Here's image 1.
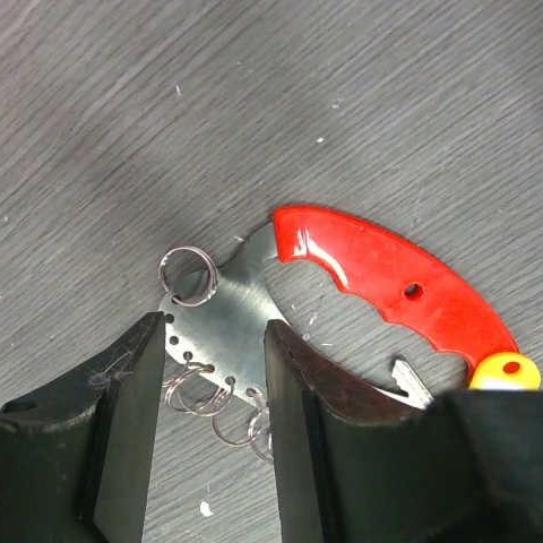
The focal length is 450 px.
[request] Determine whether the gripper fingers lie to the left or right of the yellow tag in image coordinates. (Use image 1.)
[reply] left
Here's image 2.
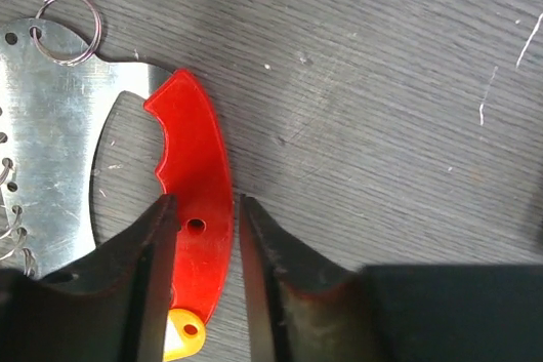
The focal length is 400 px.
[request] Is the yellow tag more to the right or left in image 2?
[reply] left
